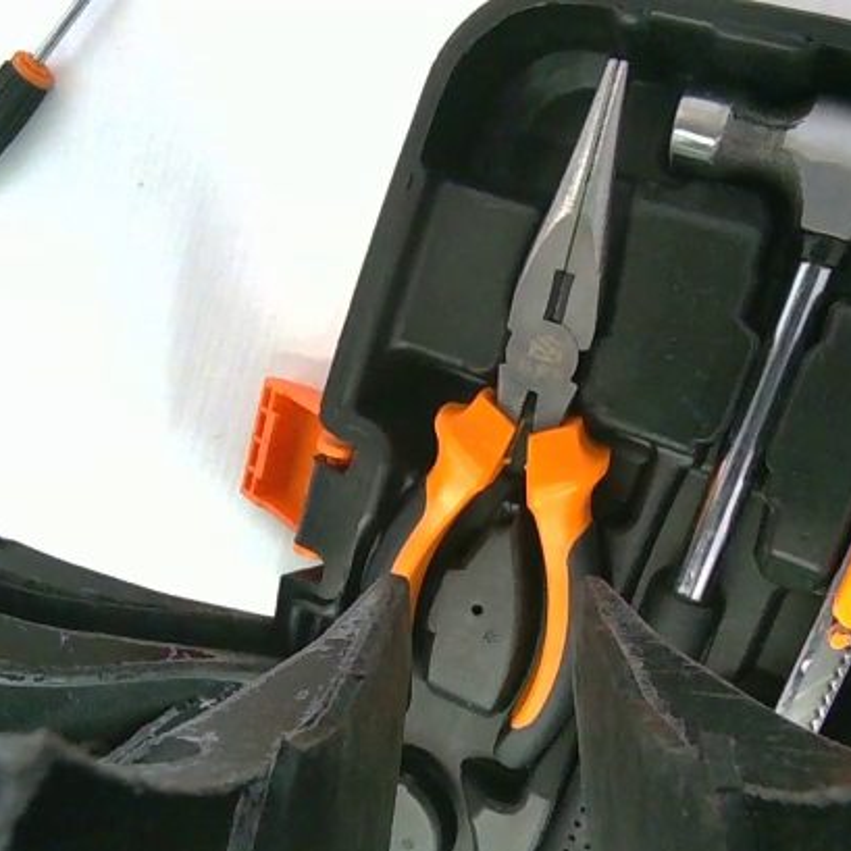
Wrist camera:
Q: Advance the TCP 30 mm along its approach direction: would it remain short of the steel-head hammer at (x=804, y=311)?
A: yes
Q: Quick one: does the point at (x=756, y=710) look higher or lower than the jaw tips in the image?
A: lower
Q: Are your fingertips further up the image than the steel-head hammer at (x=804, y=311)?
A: no
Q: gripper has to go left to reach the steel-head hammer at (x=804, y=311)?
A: no
